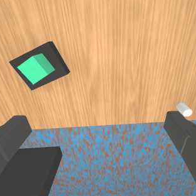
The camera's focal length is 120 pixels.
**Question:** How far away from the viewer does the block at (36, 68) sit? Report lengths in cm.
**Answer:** 23.3 cm

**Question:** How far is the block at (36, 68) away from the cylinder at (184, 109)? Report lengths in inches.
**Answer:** 13.1 in

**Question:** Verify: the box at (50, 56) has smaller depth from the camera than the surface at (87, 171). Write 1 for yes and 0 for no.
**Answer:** 1

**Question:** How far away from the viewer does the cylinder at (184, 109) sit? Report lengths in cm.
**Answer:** 28.3 cm

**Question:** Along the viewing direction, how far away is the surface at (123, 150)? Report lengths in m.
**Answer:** 1.361 m

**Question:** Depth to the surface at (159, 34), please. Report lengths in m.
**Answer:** 0.247 m

